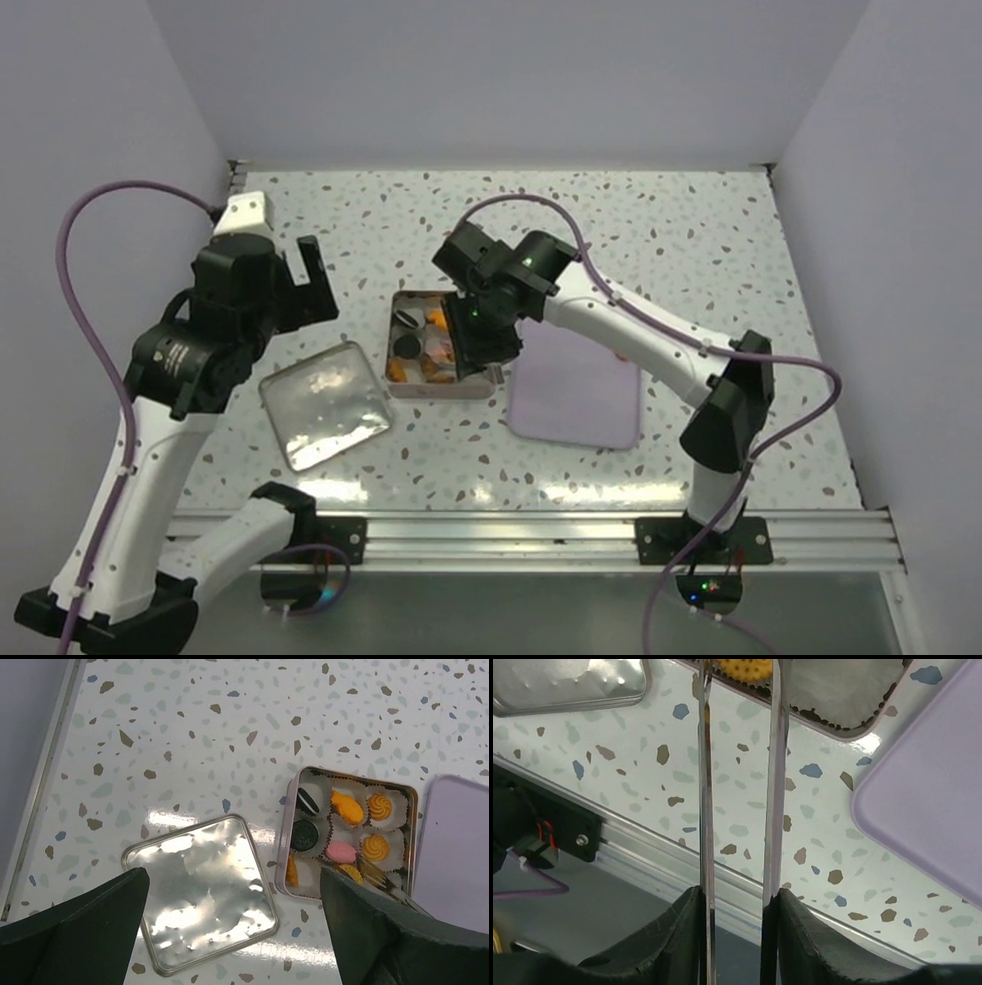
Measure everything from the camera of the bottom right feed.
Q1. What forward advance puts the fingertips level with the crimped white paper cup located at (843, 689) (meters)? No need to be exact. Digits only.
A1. 0.16

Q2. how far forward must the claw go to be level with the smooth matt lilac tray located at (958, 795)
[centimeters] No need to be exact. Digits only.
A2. 13

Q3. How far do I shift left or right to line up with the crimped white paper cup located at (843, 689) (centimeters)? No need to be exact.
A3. right by 7

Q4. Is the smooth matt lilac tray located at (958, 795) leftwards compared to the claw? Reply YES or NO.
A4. NO

